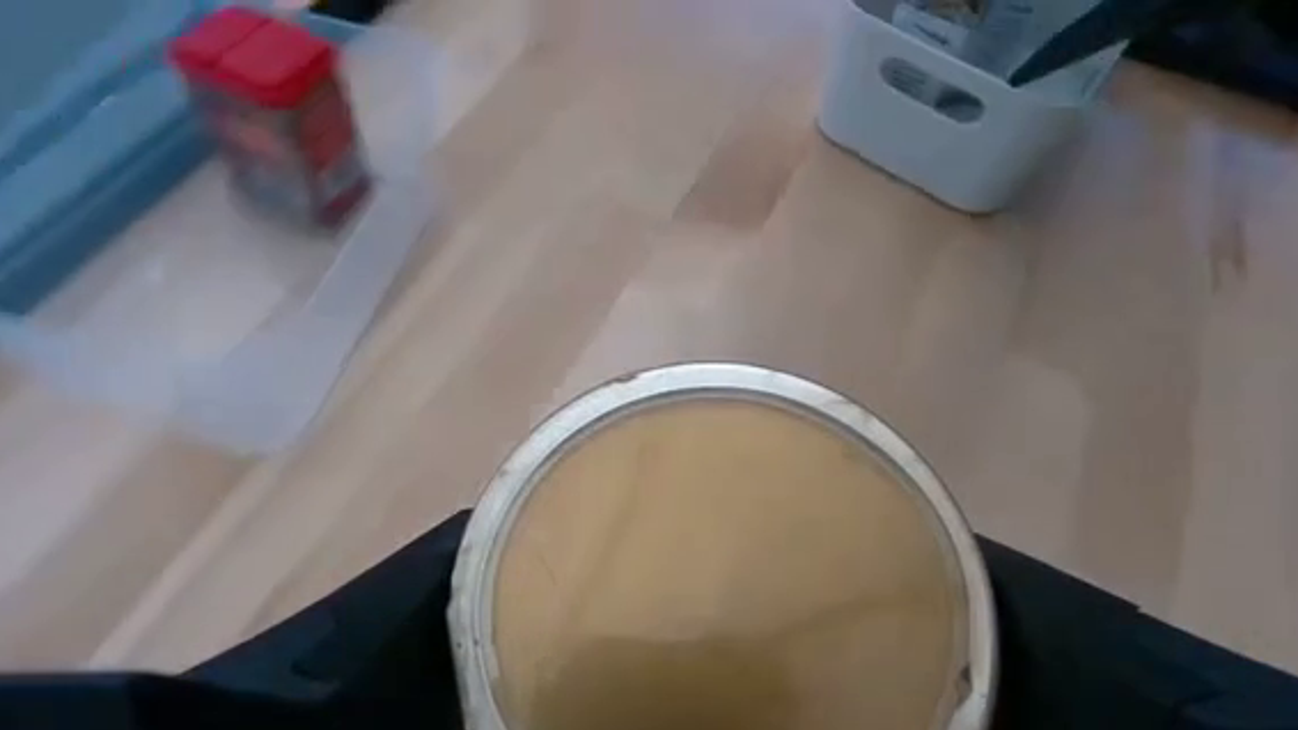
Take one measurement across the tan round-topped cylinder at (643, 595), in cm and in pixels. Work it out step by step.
True span ≈ 5.9 cm
Edges: (455, 595), (987, 595)
Span in pixels = 987 - 455 = 532 px
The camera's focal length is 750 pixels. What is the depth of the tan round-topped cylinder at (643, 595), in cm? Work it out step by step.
Depth = focal length × true span / span in pixels = 750 × 5.9 / 532 = 8.3 cm
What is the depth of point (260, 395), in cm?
33.3
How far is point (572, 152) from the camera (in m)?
0.427
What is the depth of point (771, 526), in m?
0.086
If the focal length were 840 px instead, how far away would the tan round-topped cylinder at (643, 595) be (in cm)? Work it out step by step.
Depth = focal length × true span / span in pixels = 840 × 5.9 / 532 = 9.3 cm
